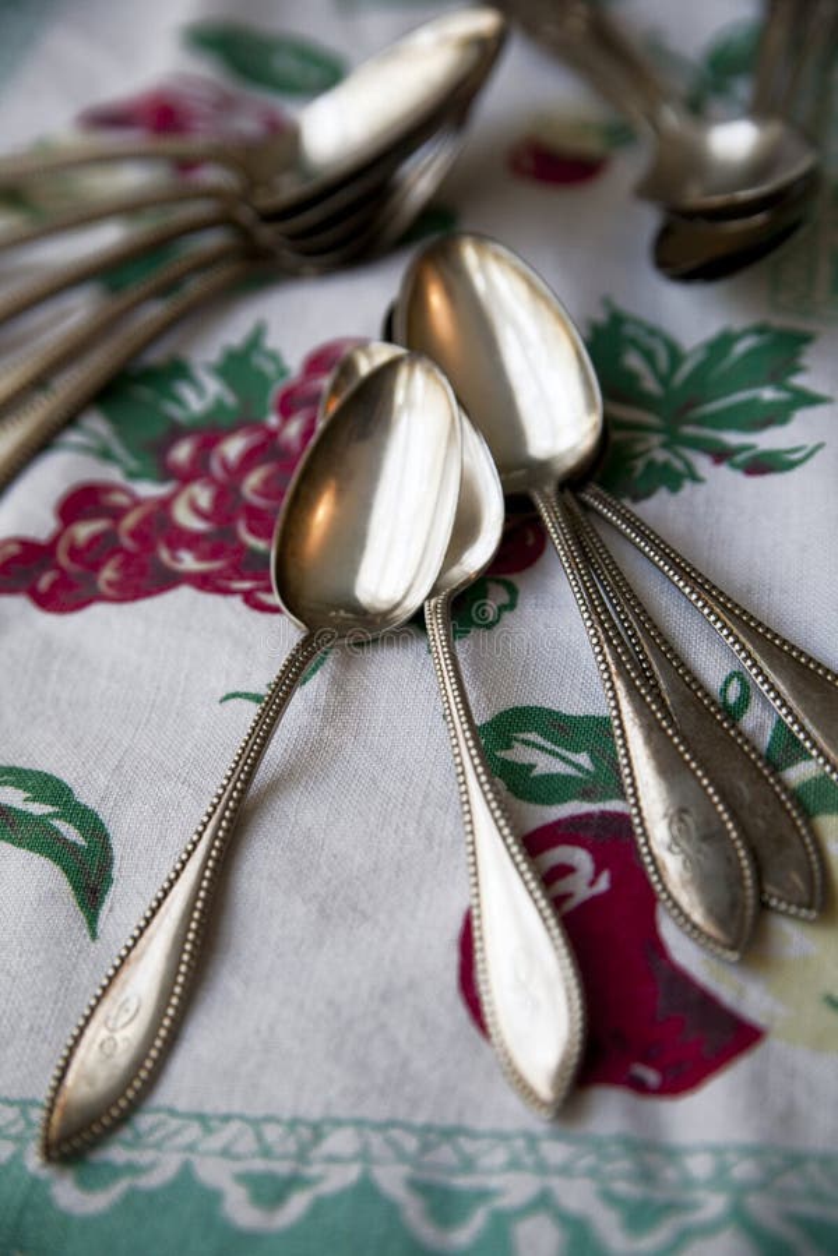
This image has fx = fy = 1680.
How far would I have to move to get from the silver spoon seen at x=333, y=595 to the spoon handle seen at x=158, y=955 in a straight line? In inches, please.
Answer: About 2.6 inches
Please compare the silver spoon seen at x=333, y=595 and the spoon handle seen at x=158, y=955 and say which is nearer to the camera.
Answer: The spoon handle
